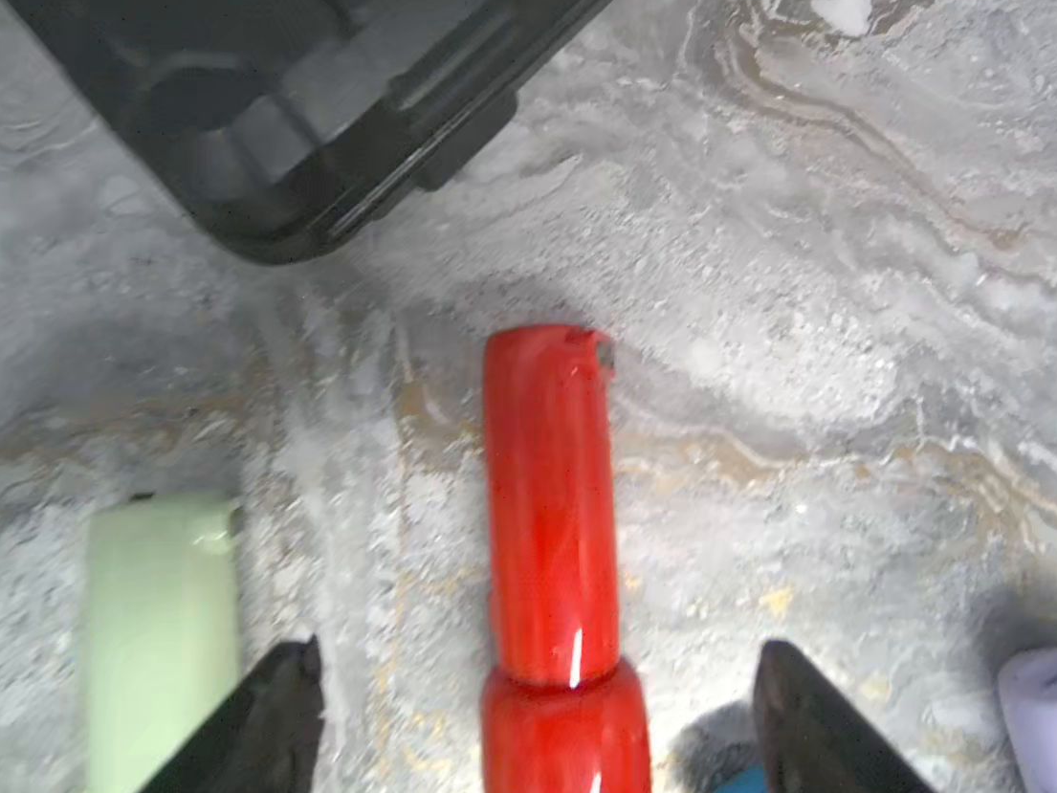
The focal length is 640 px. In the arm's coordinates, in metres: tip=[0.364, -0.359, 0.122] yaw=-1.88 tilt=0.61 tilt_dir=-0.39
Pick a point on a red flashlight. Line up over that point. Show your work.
Red flashlight: pixel (551, 552)
Spot straight below the gripper: (522, 565)
Offset right in the image: about 0.008 m
Offset up in the image: about 0.004 m
Image right, in the arm's axes = (cos(yaw), sin(yaw)) = (cos(-1.88), sin(-1.88)) = (-0.304, -0.953)
Image up, in the arm's axes = (-sin(yaw), cos(yaw)) = (0.953, -0.304)
Move = offset right * image right + offset up * image up = 0.008 * (-0.304, -0.953) + 0.004 * (0.953, -0.304) = (0.001, -0.009) m
Target = tip + move = (0.364, -0.359) + (0.001, -0.009) = (0.365, -0.368) m
Length of the move = sqrt(0.001^2 + (-0.009)^2) = 0.009 m
Lined up before moving (within 0.02 m)? 0.009 < 0.02, so yes
